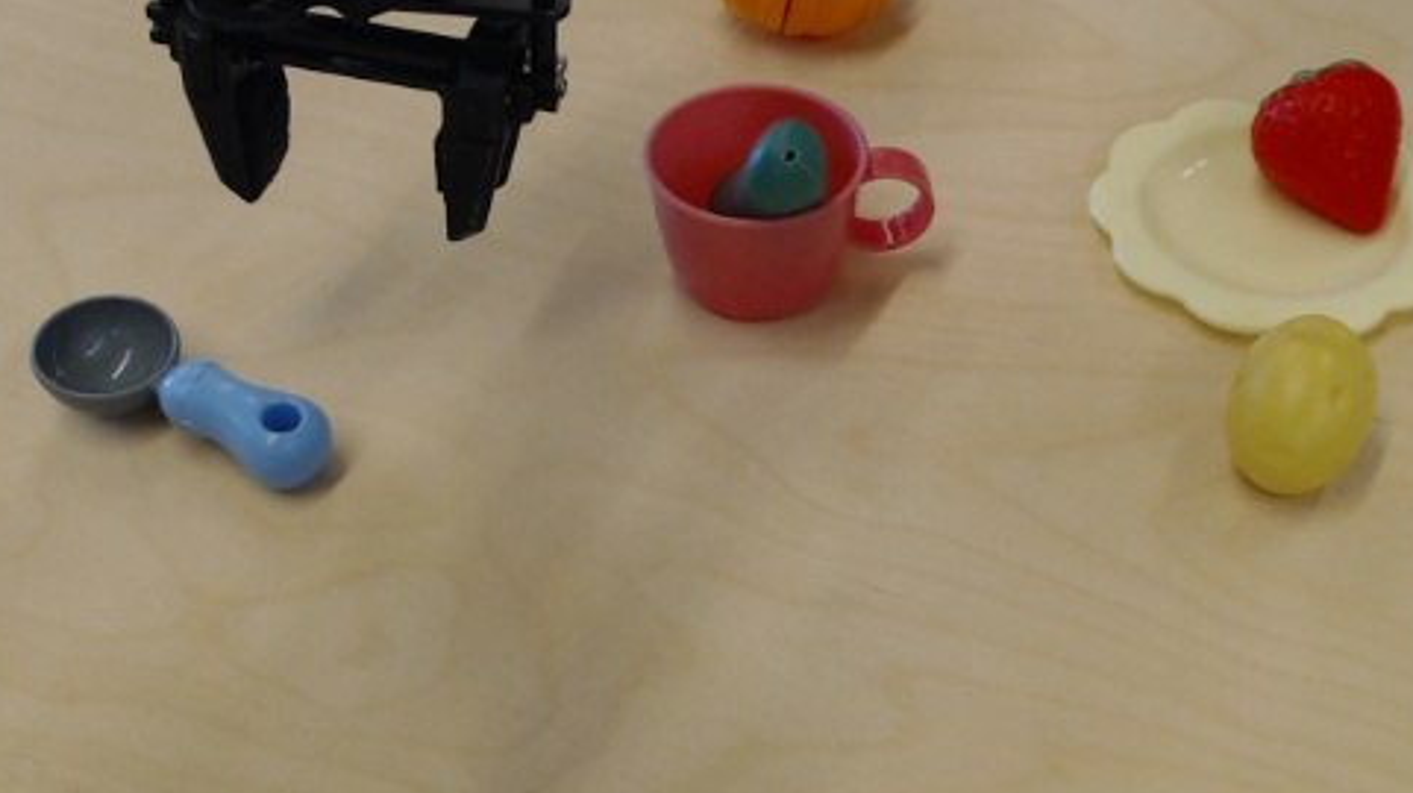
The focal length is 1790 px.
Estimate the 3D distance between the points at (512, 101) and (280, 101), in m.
0.073
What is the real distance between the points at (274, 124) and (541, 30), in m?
0.088
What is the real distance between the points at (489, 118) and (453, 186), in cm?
2.5
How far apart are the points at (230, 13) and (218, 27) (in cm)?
0.7
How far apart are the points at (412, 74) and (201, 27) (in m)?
0.050
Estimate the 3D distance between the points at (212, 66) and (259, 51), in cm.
1.2
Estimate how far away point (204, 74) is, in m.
0.425
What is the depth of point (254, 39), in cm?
42.7
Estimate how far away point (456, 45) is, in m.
0.424
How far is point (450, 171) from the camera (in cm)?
43.1
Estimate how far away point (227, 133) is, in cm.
43.8
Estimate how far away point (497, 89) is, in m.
0.411
